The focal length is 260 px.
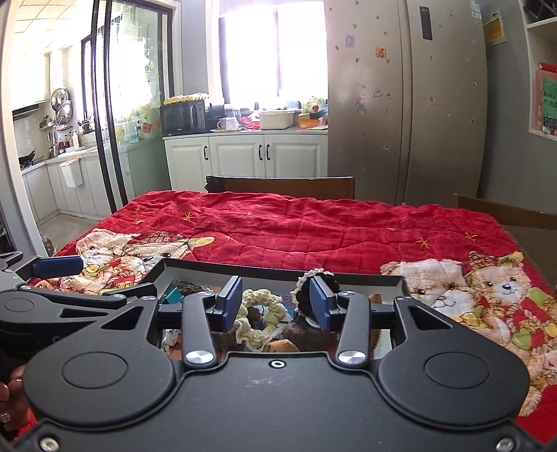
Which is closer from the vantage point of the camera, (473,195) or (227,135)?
(473,195)

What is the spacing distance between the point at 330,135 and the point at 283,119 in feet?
2.039

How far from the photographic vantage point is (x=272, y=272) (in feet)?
1.028

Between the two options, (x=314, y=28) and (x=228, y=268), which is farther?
(x=314, y=28)

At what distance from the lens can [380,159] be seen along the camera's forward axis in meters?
1.276

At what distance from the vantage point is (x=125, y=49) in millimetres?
1536

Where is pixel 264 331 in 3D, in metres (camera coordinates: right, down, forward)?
(-0.012, 0.106, 0.229)

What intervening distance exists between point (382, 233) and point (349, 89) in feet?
3.302

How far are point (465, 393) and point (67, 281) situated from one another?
0.504 m

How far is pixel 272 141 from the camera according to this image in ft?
5.807

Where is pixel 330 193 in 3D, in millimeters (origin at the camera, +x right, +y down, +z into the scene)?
(149, -71, 709)

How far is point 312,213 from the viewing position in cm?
53.0

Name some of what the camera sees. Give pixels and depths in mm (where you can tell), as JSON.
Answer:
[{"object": "fridge", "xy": [407, 104], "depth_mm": 1113}, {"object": "shallow black tray", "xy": [366, 278], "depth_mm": 292}, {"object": "red quilt", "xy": [296, 229], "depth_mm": 472}, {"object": "cream scrunchie", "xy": [259, 313], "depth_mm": 244}, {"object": "black lace-edged scrunchie", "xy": [304, 294]}]

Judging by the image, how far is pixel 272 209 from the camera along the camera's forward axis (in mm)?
550

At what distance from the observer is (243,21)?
5.981ft

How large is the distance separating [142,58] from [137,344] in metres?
2.488

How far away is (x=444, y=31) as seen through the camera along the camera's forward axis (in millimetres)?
863

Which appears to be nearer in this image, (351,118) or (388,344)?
(388,344)
